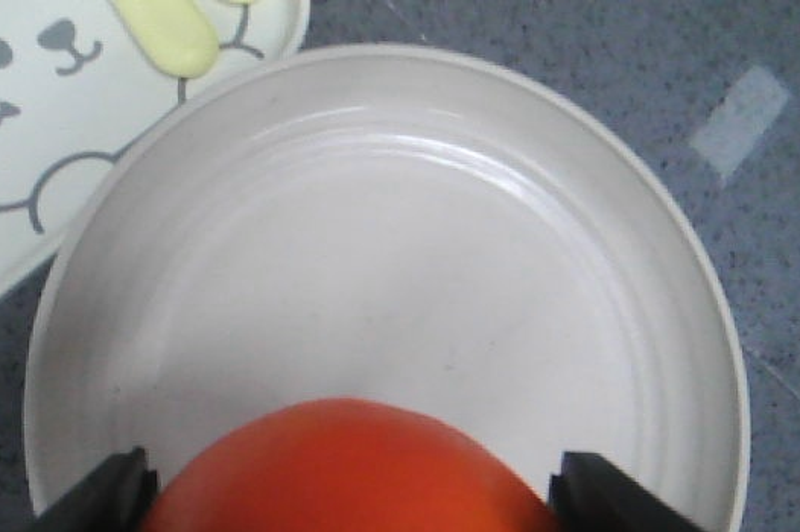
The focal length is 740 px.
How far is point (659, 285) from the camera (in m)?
0.23
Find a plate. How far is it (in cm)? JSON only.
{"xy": [393, 224], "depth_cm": 23.0}
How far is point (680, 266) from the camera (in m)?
0.22
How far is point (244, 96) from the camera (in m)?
0.21
